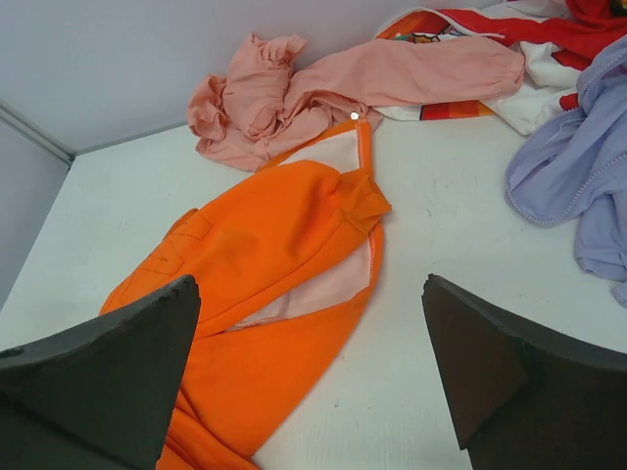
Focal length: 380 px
### Looking from the camera, how much further away is the spot at (354, 116) than the surface at (466, 224)?
Roughly 0.116 m

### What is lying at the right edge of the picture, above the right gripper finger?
It is a crumpled lavender-blue piece of fabric.

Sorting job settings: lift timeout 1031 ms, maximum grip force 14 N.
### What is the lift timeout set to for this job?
1031 ms

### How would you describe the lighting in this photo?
Bright and fairly even

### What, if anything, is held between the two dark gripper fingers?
Nothing

